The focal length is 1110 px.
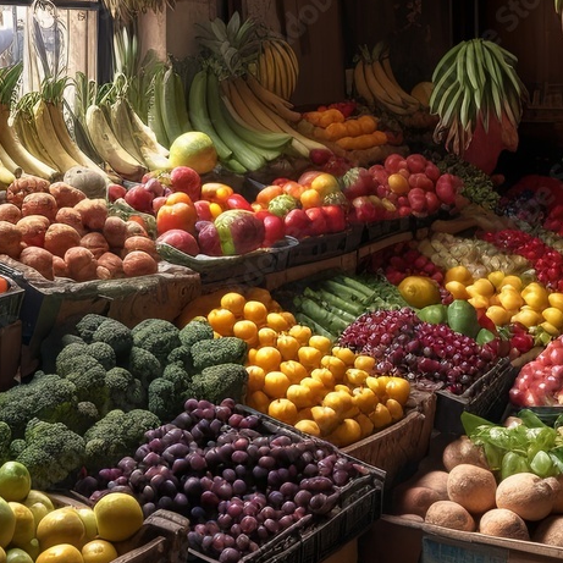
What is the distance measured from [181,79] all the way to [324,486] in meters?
2.67

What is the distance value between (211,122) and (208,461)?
2.53 metres

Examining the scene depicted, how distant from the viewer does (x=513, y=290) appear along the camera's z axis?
4.44 metres

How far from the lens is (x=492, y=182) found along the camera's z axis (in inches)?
227

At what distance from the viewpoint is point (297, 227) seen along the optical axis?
4084 mm

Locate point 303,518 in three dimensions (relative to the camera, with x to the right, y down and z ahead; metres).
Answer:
(0.05, 0.53, 2.55)

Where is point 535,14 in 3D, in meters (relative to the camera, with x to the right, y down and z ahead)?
(1.48, -1.57, 6.55)

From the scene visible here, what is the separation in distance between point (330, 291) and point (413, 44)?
9.41ft

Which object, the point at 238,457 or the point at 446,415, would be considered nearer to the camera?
the point at 238,457

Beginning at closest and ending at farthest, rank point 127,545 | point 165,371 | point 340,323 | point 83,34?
point 127,545 < point 165,371 < point 340,323 < point 83,34

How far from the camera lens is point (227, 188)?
4.15 metres

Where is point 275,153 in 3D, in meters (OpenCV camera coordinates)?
(-0.03, -0.55, 4.77)

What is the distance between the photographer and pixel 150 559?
2.20 metres

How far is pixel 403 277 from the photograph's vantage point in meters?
4.49

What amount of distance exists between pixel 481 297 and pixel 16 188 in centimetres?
189

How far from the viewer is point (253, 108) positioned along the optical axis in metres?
5.11

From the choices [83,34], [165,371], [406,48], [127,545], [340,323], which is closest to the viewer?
[127,545]

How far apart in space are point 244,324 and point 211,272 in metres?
0.33

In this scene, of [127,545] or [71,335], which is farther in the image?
[71,335]

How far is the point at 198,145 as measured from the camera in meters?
4.36

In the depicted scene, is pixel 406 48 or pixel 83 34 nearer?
pixel 83 34

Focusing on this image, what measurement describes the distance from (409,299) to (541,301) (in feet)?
1.72

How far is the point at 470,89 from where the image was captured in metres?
5.08
